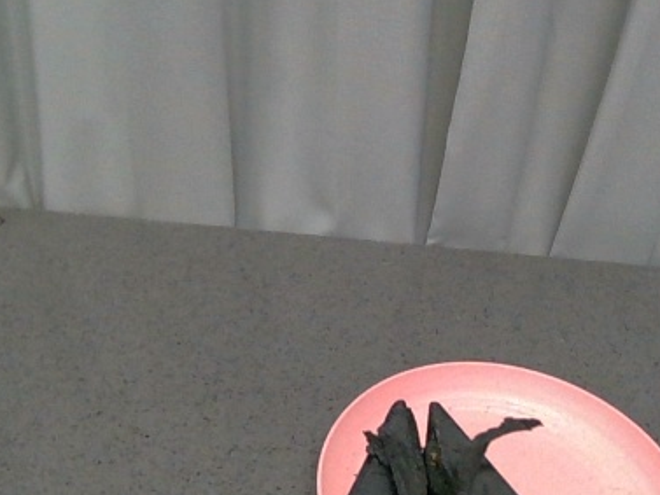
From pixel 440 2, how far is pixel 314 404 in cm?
37.1

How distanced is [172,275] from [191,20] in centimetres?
23.4

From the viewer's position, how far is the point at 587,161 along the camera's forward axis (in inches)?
25.91

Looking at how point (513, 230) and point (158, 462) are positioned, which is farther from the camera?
point (513, 230)

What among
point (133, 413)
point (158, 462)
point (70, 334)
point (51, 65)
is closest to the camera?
point (158, 462)

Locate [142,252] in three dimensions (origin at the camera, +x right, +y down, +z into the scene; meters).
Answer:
(-0.186, 0.006, 0.698)

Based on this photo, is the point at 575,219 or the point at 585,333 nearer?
the point at 585,333

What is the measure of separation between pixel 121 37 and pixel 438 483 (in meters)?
0.661

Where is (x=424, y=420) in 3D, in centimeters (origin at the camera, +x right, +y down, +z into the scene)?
(1.3, 2.3, 9.2)

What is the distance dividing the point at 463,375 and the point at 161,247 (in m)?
0.346

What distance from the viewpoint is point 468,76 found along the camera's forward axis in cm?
63.5

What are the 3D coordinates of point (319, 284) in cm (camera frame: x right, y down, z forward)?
(-1.0, 3.5, 65.7)

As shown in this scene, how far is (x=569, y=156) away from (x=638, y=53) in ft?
0.370

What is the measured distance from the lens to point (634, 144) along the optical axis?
0.647m

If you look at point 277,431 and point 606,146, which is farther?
point 606,146

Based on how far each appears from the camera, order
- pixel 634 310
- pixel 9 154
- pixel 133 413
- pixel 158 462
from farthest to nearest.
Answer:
pixel 9 154 → pixel 634 310 → pixel 133 413 → pixel 158 462

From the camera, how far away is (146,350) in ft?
1.841

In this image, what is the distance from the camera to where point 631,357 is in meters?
0.577

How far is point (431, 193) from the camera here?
72.1 cm

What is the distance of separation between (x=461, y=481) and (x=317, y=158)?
25.37 inches

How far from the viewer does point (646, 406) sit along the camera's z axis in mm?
523

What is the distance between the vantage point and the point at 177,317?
1.982ft

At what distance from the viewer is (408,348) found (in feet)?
1.883
